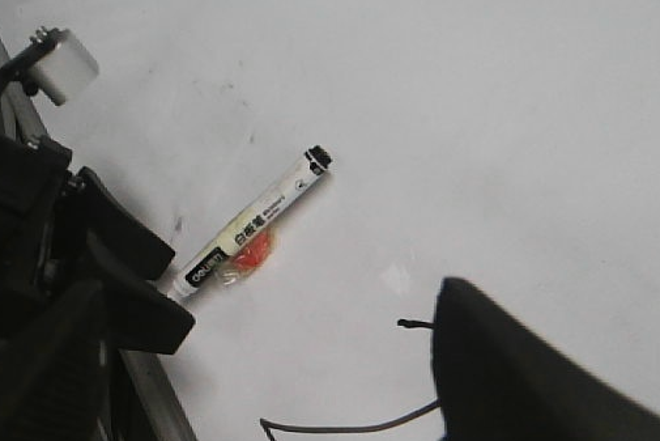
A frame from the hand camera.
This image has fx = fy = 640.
Align with the marker at 252,220: left or right?
(A) left (B) right
(A) left

How far forward is the marker at 252,220, measured from the fingertips along where the gripper points?
(A) 22 cm (B) 11 cm
(A) 22 cm

